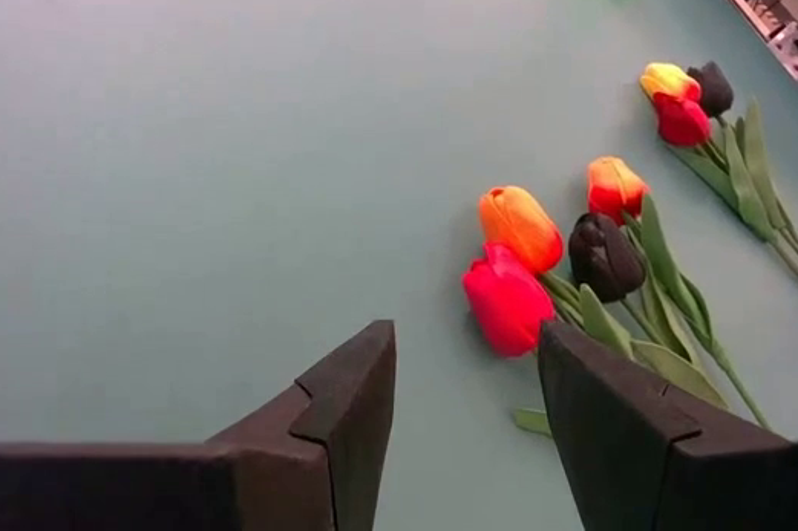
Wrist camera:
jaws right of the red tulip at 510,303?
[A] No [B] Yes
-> [A] No
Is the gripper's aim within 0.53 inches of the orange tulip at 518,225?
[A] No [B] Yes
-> [A] No
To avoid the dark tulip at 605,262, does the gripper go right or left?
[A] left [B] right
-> [A] left
